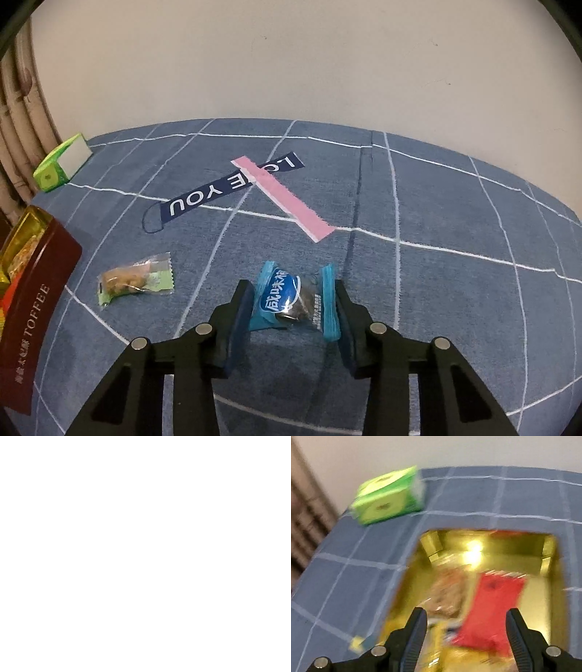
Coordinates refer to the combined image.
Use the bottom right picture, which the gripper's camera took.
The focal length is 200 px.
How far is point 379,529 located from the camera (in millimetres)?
389

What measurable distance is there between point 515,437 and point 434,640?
41.5cm

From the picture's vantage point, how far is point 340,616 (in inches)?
11.09

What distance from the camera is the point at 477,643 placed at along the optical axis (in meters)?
0.176

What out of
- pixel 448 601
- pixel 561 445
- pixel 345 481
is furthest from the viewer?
pixel 345 481

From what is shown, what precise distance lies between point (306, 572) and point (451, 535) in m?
0.338

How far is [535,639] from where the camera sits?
0.076 meters

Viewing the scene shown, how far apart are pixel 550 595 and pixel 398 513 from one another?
30.2cm

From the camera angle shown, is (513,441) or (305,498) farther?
(305,498)

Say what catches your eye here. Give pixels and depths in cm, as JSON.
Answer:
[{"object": "red packet", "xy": [492, 610], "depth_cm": 20.0}, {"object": "lime-green tissue pack", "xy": [386, 499], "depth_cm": 36.2}]

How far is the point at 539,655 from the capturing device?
0.066m

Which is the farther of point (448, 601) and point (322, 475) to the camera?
point (322, 475)

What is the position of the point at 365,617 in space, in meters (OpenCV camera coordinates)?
(-0.103, 0.089, 0.268)

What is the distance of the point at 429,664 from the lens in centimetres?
16.8

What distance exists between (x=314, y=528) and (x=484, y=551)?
2.524 feet

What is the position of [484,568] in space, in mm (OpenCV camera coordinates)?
(63, 20, 263)

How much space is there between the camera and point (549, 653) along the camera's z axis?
6.5cm

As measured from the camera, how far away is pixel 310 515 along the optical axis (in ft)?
2.398
